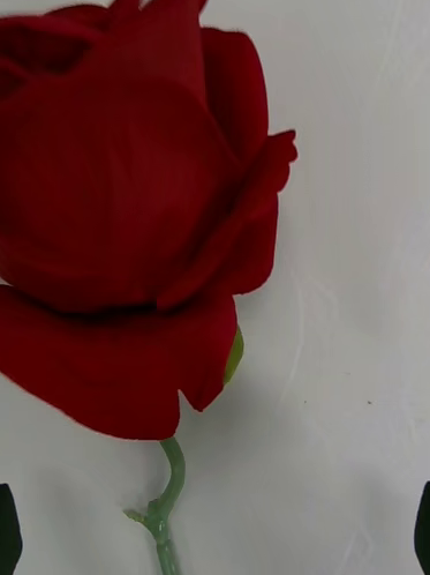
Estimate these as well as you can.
The surface at (364, 158) sits 4.8 inches from the camera.
The surface at (215, 554) sits 6.0 inches from the camera.
The surface at (249, 395) sits 5.4 inches from the camera.
The surface at (312, 467) sits 5.6 inches from the camera.
The surface at (414, 438) sits 5.4 inches from the camera.
The surface at (287, 278) sits 5.1 inches from the camera.
From the lens, the surface at (255, 218) is about 3.1 inches away.
The vector from the surface at (414, 438) to the surface at (255, 218) has a length of 3.9 inches.
